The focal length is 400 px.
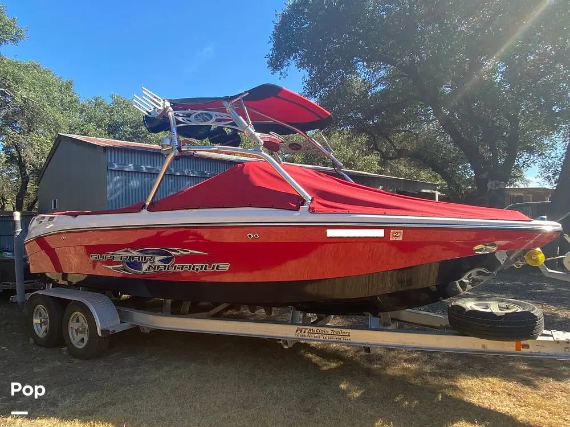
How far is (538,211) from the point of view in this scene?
30.4 ft

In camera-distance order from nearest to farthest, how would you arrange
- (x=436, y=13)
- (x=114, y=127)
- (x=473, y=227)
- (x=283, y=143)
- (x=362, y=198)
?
(x=473, y=227), (x=362, y=198), (x=283, y=143), (x=436, y=13), (x=114, y=127)

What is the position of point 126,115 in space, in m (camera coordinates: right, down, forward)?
(-10.86, -6.75, 27.50)

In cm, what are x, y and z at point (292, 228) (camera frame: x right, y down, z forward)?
(5, 11, 291)

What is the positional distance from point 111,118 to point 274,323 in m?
27.3

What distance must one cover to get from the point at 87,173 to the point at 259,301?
9760mm

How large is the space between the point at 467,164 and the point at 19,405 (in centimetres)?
1818

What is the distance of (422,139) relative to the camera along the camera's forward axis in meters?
15.6

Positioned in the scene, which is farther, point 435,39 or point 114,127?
point 114,127

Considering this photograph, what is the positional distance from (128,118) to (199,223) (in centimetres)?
2678

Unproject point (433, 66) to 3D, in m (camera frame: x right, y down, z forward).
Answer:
(3.99, -3.94, 10.76)

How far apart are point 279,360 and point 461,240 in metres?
2.12

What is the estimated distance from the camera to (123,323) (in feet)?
13.0

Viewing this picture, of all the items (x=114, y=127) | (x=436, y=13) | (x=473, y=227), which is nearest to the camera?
(x=473, y=227)

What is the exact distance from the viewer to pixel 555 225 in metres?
2.89

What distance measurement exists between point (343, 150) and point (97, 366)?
17741 millimetres

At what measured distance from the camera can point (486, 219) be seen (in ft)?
9.21

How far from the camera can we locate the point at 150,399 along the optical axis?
308 centimetres

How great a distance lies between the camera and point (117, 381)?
3473 millimetres

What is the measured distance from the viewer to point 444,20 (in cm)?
1020

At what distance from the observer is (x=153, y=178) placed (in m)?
10.9

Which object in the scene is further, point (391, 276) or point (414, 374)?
point (414, 374)

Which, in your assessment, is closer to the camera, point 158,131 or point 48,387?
point 48,387
